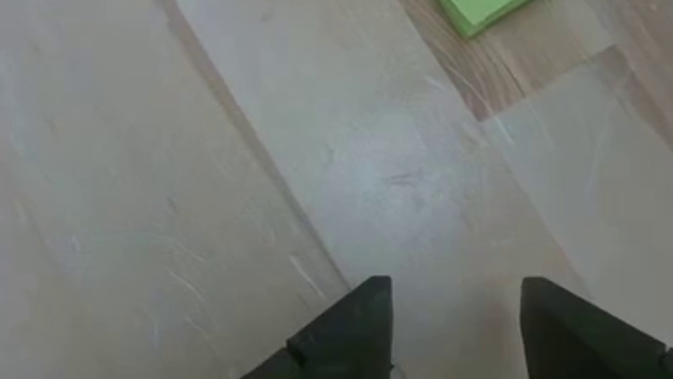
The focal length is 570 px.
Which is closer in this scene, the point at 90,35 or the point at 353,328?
the point at 353,328

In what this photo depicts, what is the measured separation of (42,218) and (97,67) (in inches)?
1.24

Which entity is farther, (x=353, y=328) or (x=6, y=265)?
(x=6, y=265)

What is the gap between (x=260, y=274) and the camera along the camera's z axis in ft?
0.369

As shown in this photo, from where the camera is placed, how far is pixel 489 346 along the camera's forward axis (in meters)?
0.112

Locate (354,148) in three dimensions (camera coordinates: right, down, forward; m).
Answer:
(0.004, -0.009, 0.120)

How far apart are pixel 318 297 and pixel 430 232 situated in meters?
0.027

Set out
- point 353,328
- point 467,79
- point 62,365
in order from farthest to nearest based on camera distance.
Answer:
point 467,79 → point 62,365 → point 353,328

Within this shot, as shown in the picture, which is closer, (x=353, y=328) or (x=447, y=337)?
(x=353, y=328)

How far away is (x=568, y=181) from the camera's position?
0.123 metres

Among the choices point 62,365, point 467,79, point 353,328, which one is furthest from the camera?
point 467,79

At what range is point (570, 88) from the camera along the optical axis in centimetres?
12.9

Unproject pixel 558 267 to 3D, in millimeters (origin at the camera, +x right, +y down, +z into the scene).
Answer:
(48, 17, 118)

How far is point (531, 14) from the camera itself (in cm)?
13.3

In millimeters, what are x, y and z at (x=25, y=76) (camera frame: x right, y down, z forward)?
(-60, -22, 118)

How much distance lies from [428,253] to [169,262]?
0.051 metres

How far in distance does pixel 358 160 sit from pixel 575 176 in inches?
1.95

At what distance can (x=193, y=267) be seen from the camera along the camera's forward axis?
11.2 cm

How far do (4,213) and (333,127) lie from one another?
0.064 metres

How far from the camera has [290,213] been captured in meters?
0.116

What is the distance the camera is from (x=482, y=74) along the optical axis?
12.8 cm

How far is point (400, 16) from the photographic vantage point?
0.424 feet

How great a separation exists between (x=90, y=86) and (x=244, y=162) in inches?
1.32
